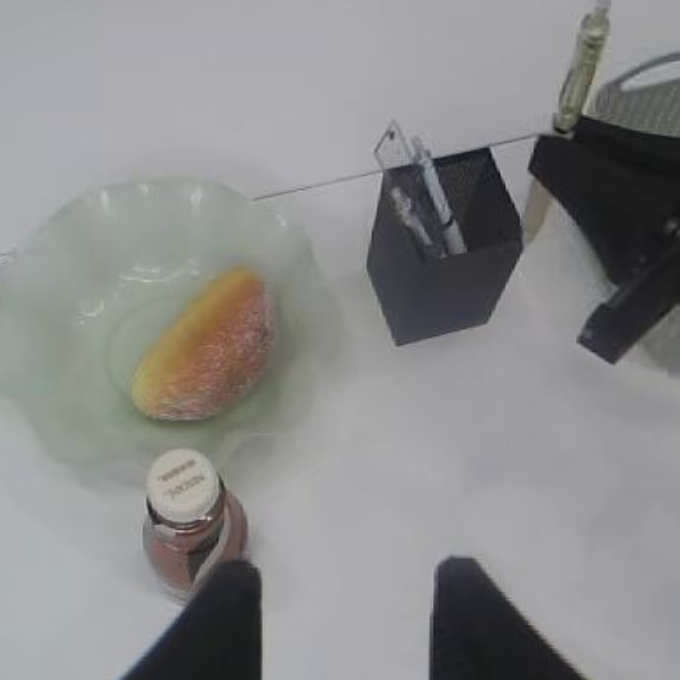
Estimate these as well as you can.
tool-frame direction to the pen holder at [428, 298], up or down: Down
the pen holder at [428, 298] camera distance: 55.6 centimeters
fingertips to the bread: 42.3 centimeters
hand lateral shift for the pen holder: Right 5.7 centimeters
